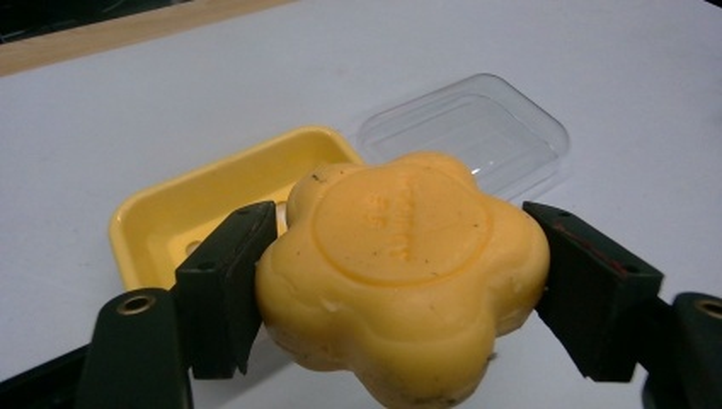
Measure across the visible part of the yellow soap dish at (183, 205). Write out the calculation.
Real size ≈ 12.5 cm
Opposite edges: (118, 262), (324, 127)
Size in pixels = √((324 - 118)² + (262 - 127)²) = 246 px
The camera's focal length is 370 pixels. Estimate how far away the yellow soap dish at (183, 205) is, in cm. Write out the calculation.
Depth = focal length × real size / size in pixels = 370 × 12.5 / 246 = 18.8 cm
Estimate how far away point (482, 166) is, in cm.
25.4
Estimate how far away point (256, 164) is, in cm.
20.8
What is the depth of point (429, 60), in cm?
32.4
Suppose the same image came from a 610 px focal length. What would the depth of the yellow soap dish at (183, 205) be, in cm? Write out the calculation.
Depth = focal length × real size / size in pixels = 610 × 12.5 / 246 = 31.0 cm
